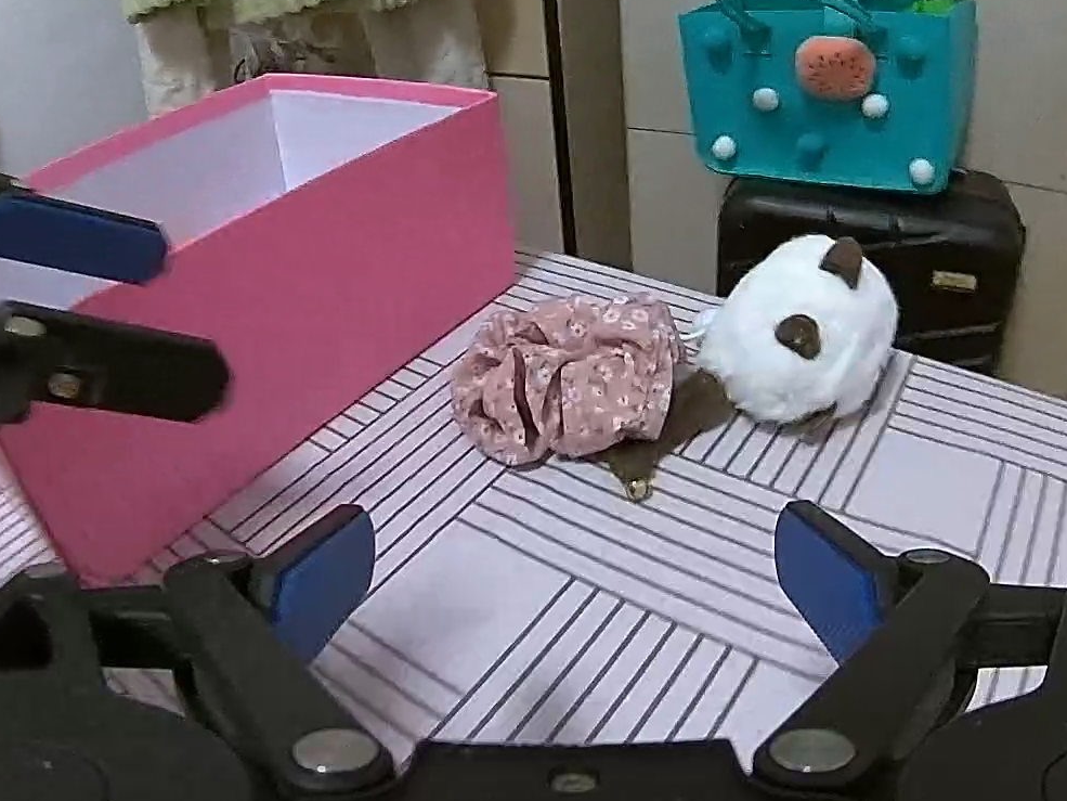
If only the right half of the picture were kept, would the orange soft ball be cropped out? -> No.
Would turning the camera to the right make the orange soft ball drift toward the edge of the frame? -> No.
